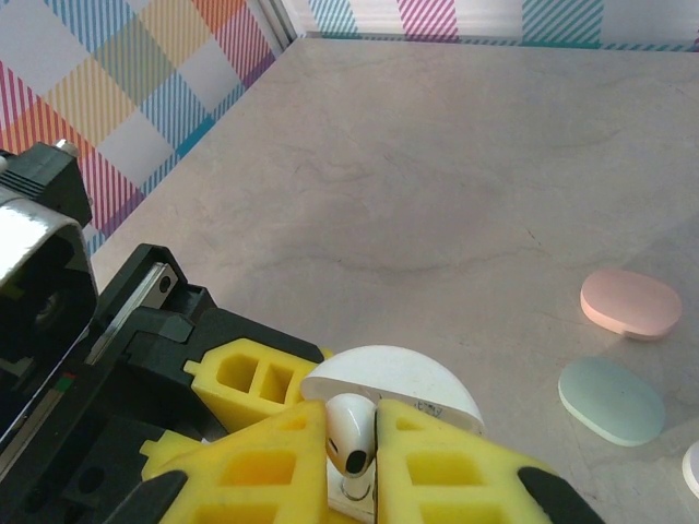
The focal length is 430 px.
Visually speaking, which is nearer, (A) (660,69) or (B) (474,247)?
(B) (474,247)

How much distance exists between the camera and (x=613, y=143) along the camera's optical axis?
0.39m

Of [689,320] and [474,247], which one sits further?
[474,247]

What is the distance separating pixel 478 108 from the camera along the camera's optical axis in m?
0.48

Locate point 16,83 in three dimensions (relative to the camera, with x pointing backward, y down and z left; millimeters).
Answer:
(-521, -221, 401)

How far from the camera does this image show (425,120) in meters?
0.50

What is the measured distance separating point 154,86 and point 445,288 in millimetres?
547

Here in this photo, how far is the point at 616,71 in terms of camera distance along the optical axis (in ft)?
1.44

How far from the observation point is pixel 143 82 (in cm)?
63.1

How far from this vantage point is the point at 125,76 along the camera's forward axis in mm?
609

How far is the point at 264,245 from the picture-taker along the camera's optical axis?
1.587 feet

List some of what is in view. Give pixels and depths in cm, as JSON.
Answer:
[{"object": "pink pebble case", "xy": [630, 304], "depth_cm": 28.9}, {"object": "pale green pebble case", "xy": [612, 400], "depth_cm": 26.1}, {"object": "white earbud", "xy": [352, 426], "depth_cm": 8.3}]

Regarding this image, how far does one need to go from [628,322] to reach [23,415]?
0.32 meters

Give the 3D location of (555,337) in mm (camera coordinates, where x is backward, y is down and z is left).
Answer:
(-318, 55, -157)

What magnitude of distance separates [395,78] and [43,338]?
558 mm

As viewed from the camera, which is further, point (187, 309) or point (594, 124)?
point (594, 124)

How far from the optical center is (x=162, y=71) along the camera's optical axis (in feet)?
2.12

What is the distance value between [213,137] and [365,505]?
641 mm
